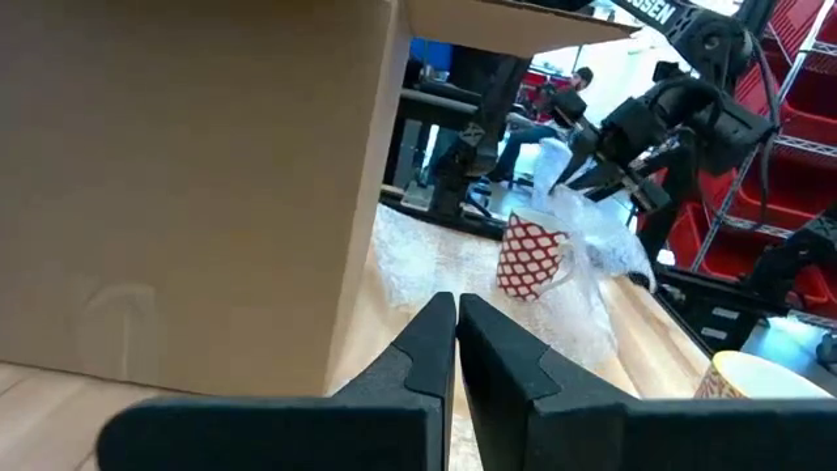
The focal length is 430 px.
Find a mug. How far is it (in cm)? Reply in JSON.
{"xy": [536, 250], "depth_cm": 49.5}
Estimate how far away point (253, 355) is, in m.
0.258
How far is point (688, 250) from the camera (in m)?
1.970
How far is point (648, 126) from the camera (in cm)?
45.5
